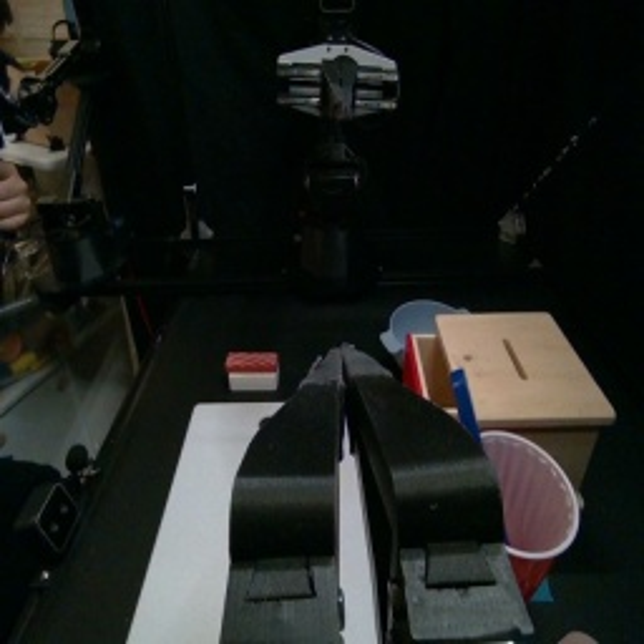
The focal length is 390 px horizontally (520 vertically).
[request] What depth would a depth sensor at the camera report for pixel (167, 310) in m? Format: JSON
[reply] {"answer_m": 0.758}
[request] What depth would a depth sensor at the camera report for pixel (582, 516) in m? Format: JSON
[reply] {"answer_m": 0.436}
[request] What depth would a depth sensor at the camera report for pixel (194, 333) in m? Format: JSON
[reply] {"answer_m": 0.689}
